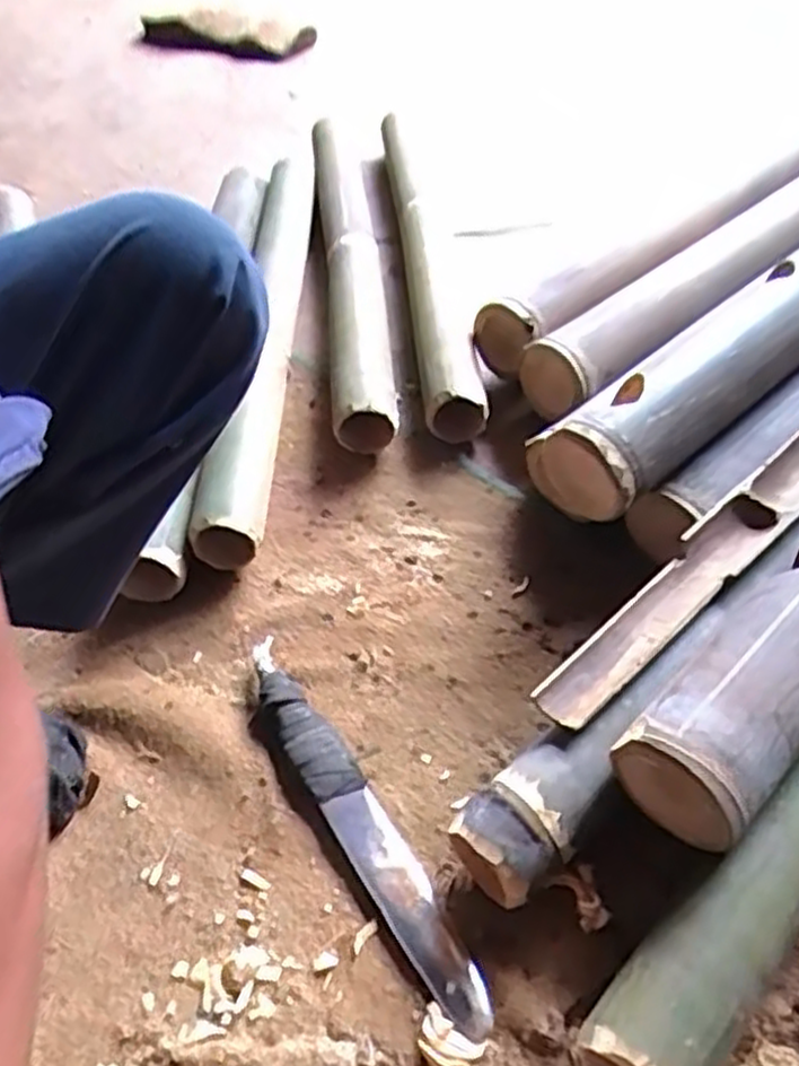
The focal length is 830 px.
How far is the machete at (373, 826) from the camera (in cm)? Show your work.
Edges: (253, 648), (490, 1037)
True span ≈ 28.8 cm
Span in the image = √((490 - 253)² + (1037 - 648)²) = 456 px
Depth = focal length · true span / span in the image = 830 · 28.8 / 456 = 52.4 cm
